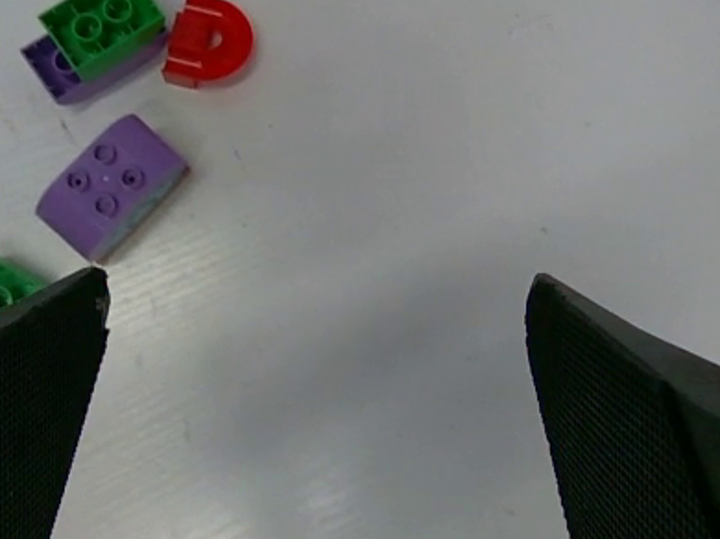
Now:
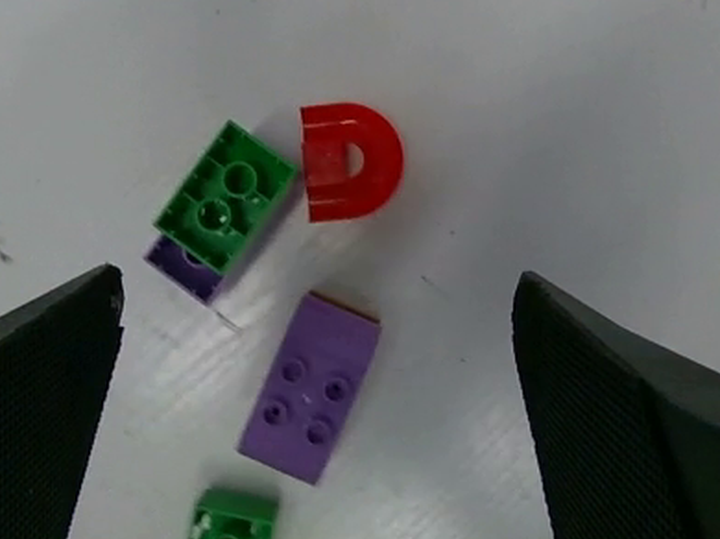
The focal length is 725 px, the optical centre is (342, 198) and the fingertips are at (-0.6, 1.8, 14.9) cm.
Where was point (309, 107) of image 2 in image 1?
out of view
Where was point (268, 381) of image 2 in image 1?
[80, 157]
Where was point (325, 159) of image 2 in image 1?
[191, 31]
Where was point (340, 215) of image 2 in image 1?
[188, 76]
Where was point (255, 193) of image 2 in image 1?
[126, 23]
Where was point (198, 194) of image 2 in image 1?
[81, 8]
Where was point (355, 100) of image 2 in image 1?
out of view
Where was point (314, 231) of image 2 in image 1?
[164, 92]
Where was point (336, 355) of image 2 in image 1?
[140, 158]
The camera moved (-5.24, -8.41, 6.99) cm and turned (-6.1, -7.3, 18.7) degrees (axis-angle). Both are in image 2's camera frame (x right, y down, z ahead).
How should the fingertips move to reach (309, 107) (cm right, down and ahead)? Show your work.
Same point in image 1: out of view, so can't triangulate
Depth by eye ≈ 29.4 cm
Right of the camera = (x − centre x) × depth ÷ focal length = (309 − 342) × 29.4 ÷ 725 = -1.3 cm
Down from the camera = (y − centre y) × depth ÷ focal length = (107 − 198) × 29.4 ÷ 725 = -3.7 cm
Offset = (right, down, depth) − fingertips = (-1.3, -3.7, 29.4) − (-0.6, 1.8, 14.9) = (-0.7, -5.5, 14.5) cm
Would closing now pinch that exact spot? no
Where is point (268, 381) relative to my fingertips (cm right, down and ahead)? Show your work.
Same point in image 1: (80, 157)
Lens distortion: small
Corrected for the turn = (80, 157) rotated by (6.1, 7.3, -18.7) degrees = (166, 152)
Shift in y = 152 − 381 = -229 px
Pixels from centre = 152 − 198 = -46 px
Depth = (focal length × move down − pixels from centre × move ahead) ÷ shift = (725 × (-8.41) − (-46) × 6.99) ÷ (-229) = (-6097.25 − (-321.54)) ÷ (-229) = -5775.71 ÷ (-229) = 25.2 cm
Right of the camera = (x − centre x) × depth ÷ focal length = (268 − 342) × 25.2 ÷ 725 = -2.6 cm
Down from the camera = (y − centre y) × depth ÷ focal length = (381 − 198) × 25.2 ÷ 725 = 6.4 cm
Offset = (right, down, depth) − fingertips = (-2.6, 6.4, 25.2) − (-0.6, 1.8, 14.9) = (-2.0, 4.6, 10.3) cm
Would closing now pinch that exact spot? no
